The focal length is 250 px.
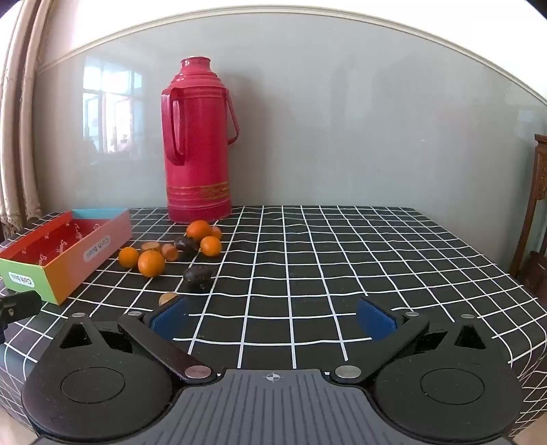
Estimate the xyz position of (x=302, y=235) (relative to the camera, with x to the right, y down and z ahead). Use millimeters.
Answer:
(54, -2, 458)

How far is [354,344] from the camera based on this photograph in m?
0.21

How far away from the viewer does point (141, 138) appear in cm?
58.9

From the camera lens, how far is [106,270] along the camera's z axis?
328 millimetres

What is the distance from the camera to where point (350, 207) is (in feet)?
2.06

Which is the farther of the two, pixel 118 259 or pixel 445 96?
pixel 445 96

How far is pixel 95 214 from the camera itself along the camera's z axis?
1.409ft

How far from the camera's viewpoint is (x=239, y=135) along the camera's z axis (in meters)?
0.59

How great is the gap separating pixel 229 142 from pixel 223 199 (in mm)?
138

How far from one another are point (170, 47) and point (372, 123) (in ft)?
1.87

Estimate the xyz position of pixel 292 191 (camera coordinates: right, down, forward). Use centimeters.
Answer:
(5.2, -11.3, 64.0)

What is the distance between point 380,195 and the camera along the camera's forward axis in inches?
25.22

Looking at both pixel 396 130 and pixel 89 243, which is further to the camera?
pixel 396 130

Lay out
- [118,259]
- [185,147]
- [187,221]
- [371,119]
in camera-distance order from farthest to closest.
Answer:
[371,119], [187,221], [185,147], [118,259]

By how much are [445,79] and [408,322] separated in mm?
799

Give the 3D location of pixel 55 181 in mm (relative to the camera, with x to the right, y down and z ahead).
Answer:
(-730, -185, 619)

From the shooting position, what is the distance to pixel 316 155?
23.98 inches

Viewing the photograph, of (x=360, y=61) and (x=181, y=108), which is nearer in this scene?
(x=181, y=108)

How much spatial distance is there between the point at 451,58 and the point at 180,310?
2.953 ft

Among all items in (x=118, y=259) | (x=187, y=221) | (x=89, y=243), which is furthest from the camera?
(x=187, y=221)

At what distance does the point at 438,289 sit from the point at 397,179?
42.3 cm

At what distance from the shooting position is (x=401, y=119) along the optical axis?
0.57m

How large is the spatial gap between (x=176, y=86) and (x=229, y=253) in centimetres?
34.3
